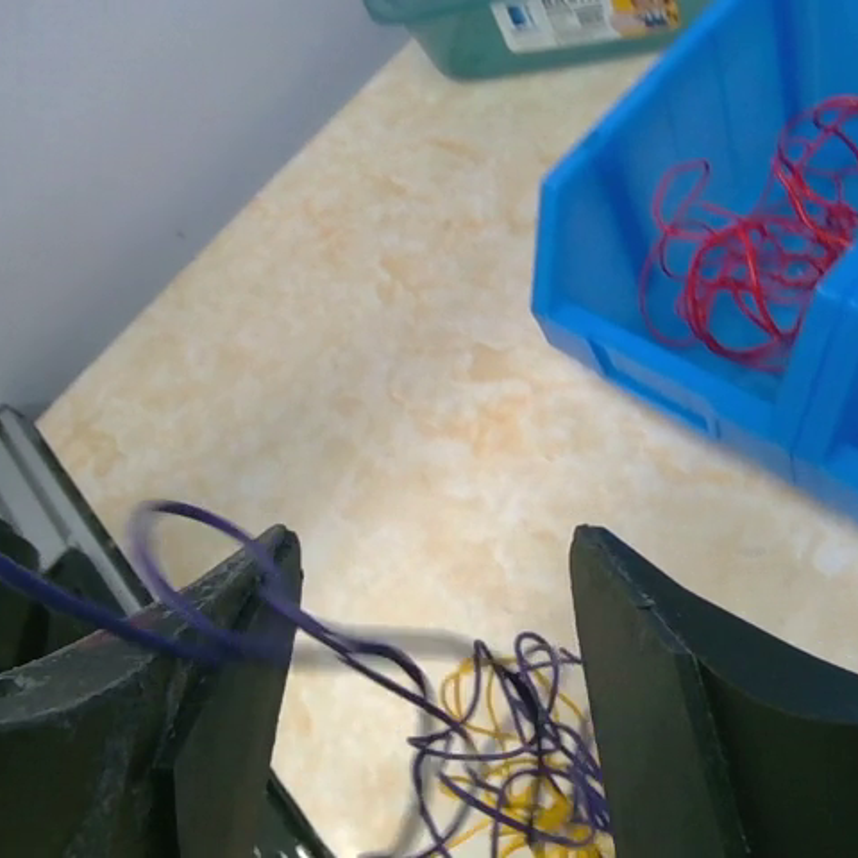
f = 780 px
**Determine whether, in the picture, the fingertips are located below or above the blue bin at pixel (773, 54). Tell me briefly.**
The fingertips appear below the blue bin at pixel (773, 54) in the picture.

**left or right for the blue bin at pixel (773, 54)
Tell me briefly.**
Right, judging by the image.

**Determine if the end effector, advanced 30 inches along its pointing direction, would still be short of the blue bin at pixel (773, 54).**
No

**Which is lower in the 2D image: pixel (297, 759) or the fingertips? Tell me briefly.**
In the 2D image, pixel (297, 759) appears lower than the fingertips.

